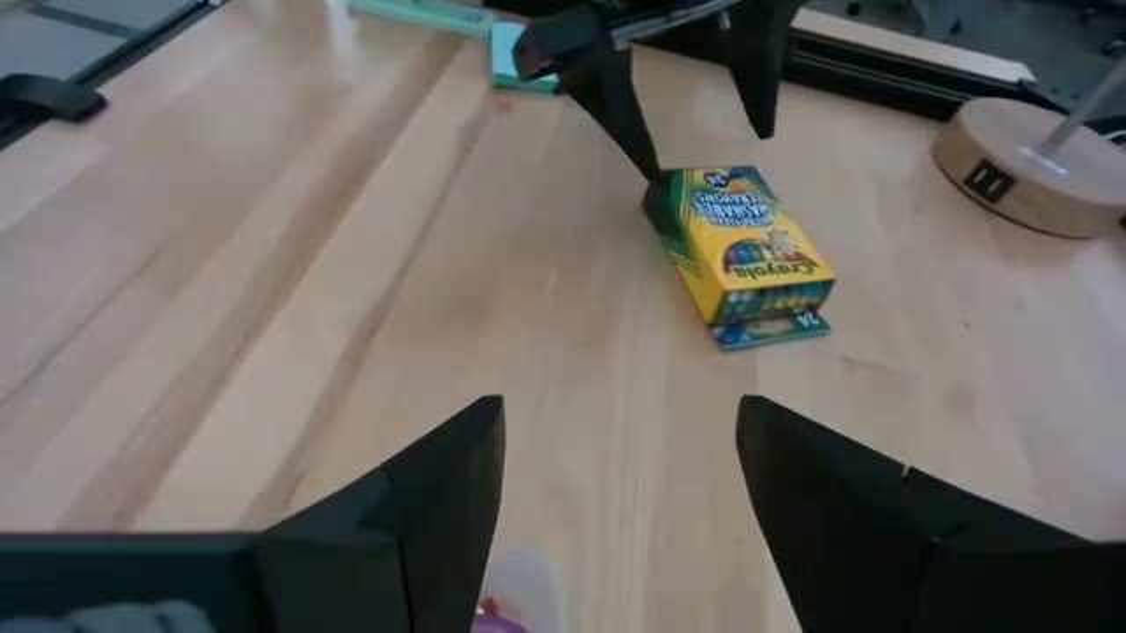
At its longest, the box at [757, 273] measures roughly 11.2 centimeters.
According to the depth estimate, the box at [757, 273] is 29.2 centimeters from the camera.
